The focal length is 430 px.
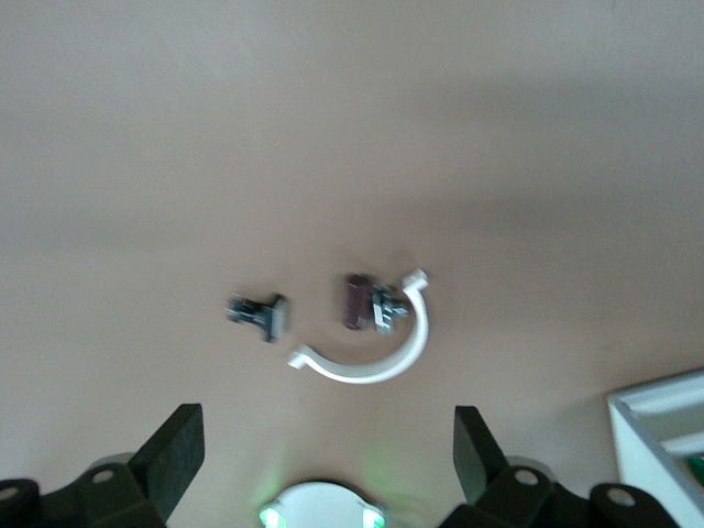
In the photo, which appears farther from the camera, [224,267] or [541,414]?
[541,414]

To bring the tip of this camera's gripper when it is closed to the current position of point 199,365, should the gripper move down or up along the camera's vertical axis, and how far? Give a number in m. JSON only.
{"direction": "down", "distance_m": 0.065}

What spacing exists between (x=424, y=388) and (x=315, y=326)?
6.86 inches

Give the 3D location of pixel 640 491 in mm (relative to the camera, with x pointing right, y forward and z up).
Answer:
(66, 97, -51)

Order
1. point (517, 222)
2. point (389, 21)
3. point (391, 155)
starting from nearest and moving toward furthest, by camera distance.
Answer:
point (389, 21) < point (391, 155) < point (517, 222)

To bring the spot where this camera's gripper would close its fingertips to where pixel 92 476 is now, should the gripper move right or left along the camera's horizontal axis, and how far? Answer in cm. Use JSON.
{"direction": "left", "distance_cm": 5.3}

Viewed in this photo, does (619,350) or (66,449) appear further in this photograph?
(66,449)

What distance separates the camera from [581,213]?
46.2 centimetres

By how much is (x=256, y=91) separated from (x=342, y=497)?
0.59 m

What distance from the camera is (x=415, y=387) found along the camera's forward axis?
57.1cm

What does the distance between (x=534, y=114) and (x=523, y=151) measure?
0.117 feet

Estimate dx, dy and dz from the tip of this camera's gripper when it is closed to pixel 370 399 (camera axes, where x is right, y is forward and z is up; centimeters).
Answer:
(3.0, 41.6, -11.6)

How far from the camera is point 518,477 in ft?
0.34

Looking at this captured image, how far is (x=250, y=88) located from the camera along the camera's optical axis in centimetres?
40.7

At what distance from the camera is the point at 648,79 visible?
403 mm

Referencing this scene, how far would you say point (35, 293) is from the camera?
506mm

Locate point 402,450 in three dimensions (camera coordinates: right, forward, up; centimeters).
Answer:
(6.8, 62.4, -26.7)

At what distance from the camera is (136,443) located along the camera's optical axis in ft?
2.03

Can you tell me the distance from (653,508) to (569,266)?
0.44 meters

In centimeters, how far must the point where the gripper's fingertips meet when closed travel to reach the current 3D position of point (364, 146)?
32.6

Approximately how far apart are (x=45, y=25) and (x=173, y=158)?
15.1cm

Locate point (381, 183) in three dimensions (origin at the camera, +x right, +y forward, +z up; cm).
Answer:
(2.7, 44.8, 9.0)

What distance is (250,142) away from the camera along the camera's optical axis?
0.43 m

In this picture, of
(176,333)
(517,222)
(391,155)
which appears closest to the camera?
(391,155)

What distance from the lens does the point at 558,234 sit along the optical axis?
47.4 centimetres

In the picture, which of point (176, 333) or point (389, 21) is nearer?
point (389, 21)

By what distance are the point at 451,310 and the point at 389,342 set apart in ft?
0.29
